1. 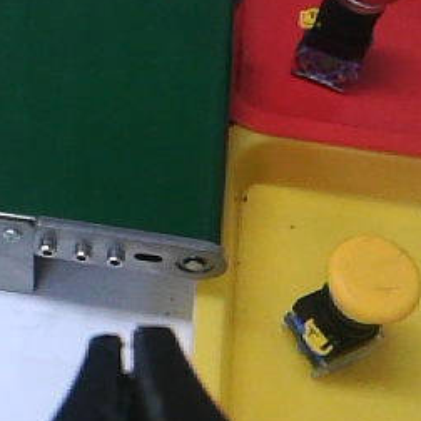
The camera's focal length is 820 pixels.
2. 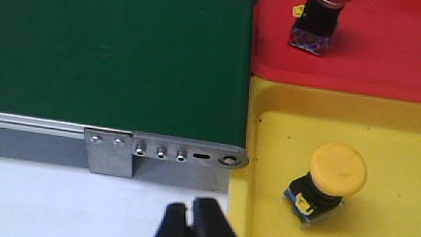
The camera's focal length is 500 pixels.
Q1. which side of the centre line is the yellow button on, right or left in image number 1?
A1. right

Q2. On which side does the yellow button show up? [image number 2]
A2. right

